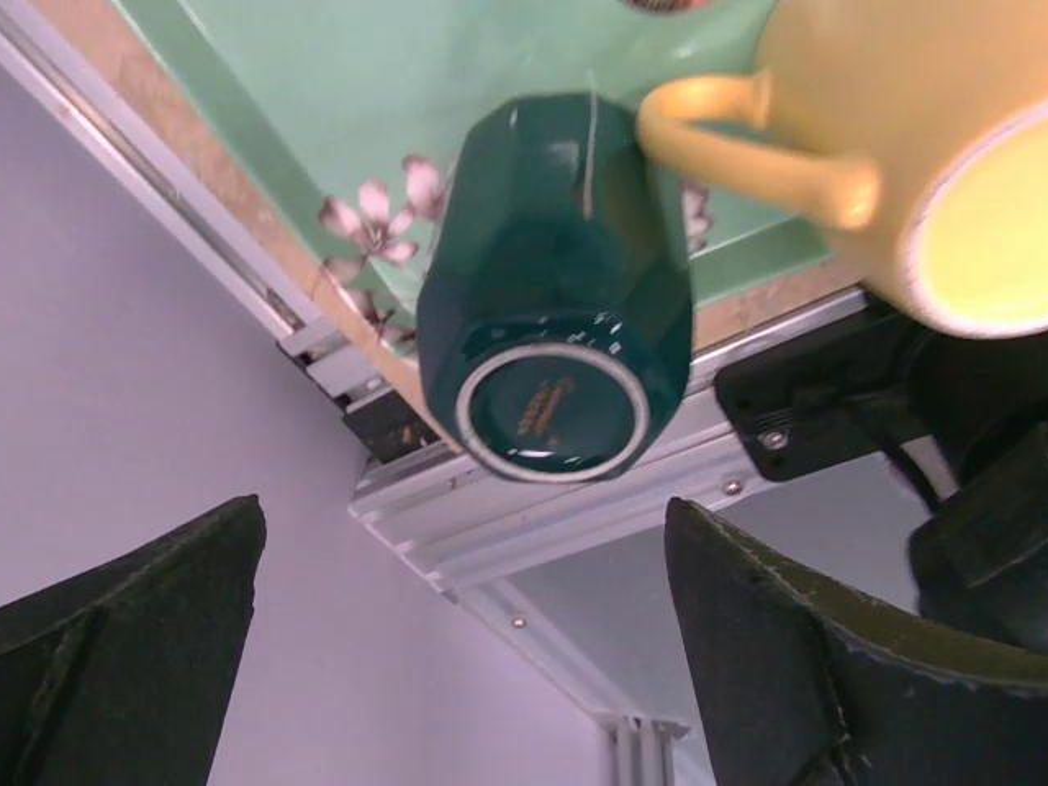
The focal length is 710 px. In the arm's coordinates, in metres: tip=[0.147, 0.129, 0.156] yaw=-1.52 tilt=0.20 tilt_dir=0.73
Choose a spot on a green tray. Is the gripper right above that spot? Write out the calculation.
Green tray: pixel (339, 89)
Where the gripper would land: (486, 410)
Gap right in the image ≈ -0.066 m
Gap up in the image ≈ 0.042 m
Image right, in the arm's axes = (cos(yaw), sin(yaw)) = (cos(-1.52), sin(-1.52)) = (0.051, -0.999)
Image up, in the arm's axes = (-sin(yaw), cos(yaw)) = (0.999, 0.051)
Move = gap right × image right + gap up × image up = -0.066 × (0.051, -0.999) + 0.042 × (0.999, 0.051) = (0.039, 0.068) m
Target = tip + move = (0.147, 0.129) + (0.039, 0.068) = (0.186, 0.197) m
Length of the move = √(0.039² + 0.068²) = 0.078 m
Lined up (within 0.02 m)? 0.078 ≥ 0.02, so no
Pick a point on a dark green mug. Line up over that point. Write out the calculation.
Dark green mug: pixel (555, 295)
Where the gripper would land: (486, 410)
Gap right in the image ≈ 0.015 m
Gap up in the image ≈ 0.030 m
Image right, in the arm's axes = (cos(yaw), sin(yaw)) = (cos(-1.52), sin(-1.52)) = (0.051, -0.999)
Image up, in the arm's axes = (-sin(yaw), cos(yaw)) = (0.999, 0.051)
Move = gap right × image right + gap up × image up = 0.015 × (0.051, -0.999) + 0.030 × (0.999, 0.051) = (0.031, -0.013) m
Target = tip + move = (0.147, 0.129) + (0.031, -0.013) = (0.178, 0.116) m
Length of the move = √(0.031² + (-0.013)²) = 0.034 m
Already lined up (within 0.02 m)? 0.034 ≥ 0.02, so no
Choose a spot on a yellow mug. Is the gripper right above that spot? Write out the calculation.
Yellow mug: pixel (975, 118)
Where the gripper would land: (486, 410)
Gap right in the image ≈ 0.092 m
Gap up in the image ≈ 0.071 m
Image right, in the arm's axes = (cos(yaw), sin(yaw)) = (cos(-1.52), sin(-1.52)) = (0.051, -0.999)
Image up, in the arm's axes = (-sin(yaw), cos(yaw)) = (0.999, 0.051)
Move = gap right × image right + gap up × image up = 0.092 × (0.051, -0.999) + 0.071 × (0.999, 0.051) = (0.076, -0.088) m
Target = tip + move = (0.147, 0.129) + (0.076, -0.088) = (0.223, 0.041) m
Length of the move = √(0.076² + (-0.088)²) = 0.116 m
Lined up (within 0.02 m)? 0.116 ≥ 0.02, so no
